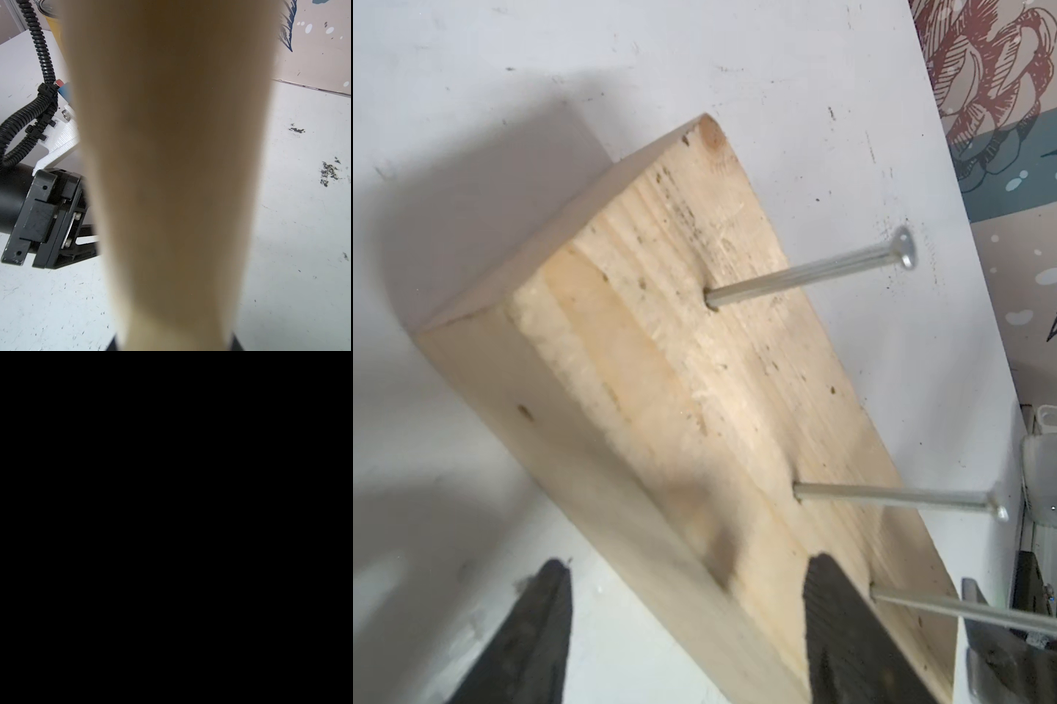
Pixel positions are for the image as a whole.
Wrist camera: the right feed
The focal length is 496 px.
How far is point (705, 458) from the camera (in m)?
0.103
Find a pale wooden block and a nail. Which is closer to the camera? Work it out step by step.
Pale wooden block: at (672, 362), depth ≈ 10.1 cm
Nail: at (977, 610), depth ≈ 13.0 cm
Depths: 10.1 < 13.0
Answer: pale wooden block
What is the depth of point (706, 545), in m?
0.099
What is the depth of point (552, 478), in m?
0.110
